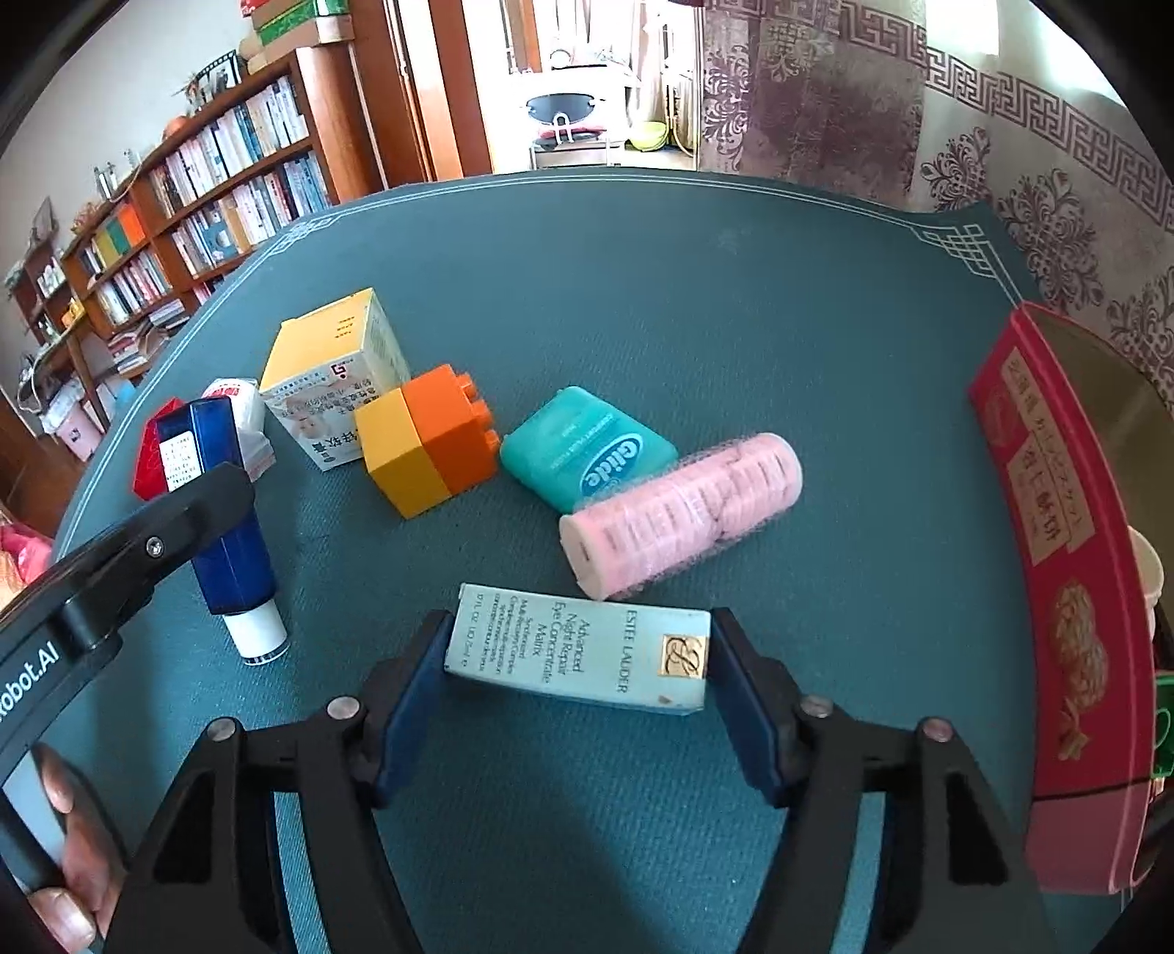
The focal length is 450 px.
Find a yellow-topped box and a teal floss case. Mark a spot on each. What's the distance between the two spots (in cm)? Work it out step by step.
Yellow-topped box: pixel (330, 373), depth ≈ 13.0 cm
Teal floss case: pixel (588, 448), depth ≈ 14.0 cm
Offset across the image ≈ 9.0 cm
Depth offset = 14.0 - 13.0 = 1.0 cm
Straight-line distance = √(offset across the image² + depth offset²) = √(9.0² + 1.0²) = 9.1 cm
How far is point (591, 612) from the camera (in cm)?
10.6
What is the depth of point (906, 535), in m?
0.130
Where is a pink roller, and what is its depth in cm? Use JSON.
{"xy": [679, 511], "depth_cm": 10.9}
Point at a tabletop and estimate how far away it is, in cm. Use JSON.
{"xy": [734, 293], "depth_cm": 20.5}
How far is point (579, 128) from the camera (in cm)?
211.0
